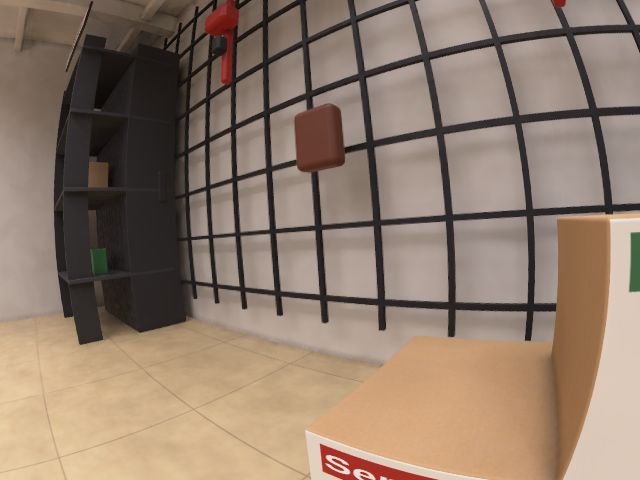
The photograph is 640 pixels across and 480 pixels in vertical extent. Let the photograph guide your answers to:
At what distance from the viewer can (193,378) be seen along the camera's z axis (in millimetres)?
1345

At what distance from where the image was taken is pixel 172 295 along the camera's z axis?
2309 millimetres

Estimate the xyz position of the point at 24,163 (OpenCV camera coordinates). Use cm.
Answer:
(-322.3, -83.4, 218.8)

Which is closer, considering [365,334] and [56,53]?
[365,334]

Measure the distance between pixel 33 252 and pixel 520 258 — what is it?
13.373 feet

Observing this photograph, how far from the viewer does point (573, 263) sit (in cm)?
33.7

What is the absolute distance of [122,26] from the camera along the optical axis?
8.149 feet

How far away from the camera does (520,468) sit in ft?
0.806

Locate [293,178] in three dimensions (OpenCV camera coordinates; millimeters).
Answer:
(-148, -344, 1699)

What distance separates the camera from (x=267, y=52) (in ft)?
5.479

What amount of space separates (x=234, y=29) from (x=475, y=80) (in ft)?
5.700

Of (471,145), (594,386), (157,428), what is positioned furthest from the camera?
(471,145)

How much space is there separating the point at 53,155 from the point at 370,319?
3.668 m

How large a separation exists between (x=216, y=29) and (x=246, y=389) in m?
2.038

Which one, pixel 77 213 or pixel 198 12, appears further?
pixel 198 12

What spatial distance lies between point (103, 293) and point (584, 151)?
3.951 metres

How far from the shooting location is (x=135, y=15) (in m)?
2.225

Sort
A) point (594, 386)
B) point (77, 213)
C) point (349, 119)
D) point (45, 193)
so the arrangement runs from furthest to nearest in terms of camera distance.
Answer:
point (45, 193) → point (77, 213) → point (349, 119) → point (594, 386)

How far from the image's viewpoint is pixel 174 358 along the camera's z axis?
1.592 meters

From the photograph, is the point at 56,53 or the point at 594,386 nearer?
the point at 594,386

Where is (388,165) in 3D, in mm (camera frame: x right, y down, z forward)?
(312, -339, 1354)

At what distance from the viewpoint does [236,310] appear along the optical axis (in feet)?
6.901

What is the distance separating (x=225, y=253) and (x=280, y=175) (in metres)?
0.747
